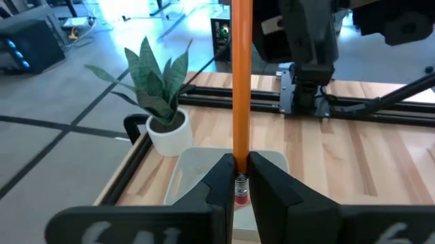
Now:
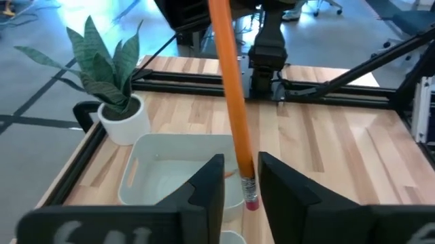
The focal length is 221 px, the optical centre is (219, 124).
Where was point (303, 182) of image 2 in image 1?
on the gripper
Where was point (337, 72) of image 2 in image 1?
[389, 88]
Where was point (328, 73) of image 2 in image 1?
[378, 88]
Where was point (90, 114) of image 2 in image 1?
[138, 126]
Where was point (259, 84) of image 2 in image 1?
[302, 99]
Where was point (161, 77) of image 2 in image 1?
[203, 92]
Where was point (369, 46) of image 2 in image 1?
[423, 58]
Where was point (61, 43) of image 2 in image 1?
[113, 60]
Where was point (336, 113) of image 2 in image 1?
[389, 131]
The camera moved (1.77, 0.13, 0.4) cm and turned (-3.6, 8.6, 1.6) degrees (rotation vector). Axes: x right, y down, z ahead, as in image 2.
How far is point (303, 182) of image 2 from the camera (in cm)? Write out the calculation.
Same point in image 1: it moves with the camera, so can't triangulate
Depth ~ 7.2 cm
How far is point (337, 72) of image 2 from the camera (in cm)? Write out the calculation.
Same point in image 1: (389, 88)
Lens distortion: small
Without the rotation = (389, 88) rotated by (3.6, -8.6, -1.6) degrees = (342, 74)
Shift in x = 342 - 337 = 5 px, too small to triangulate
Depth ~ 69.1 cm
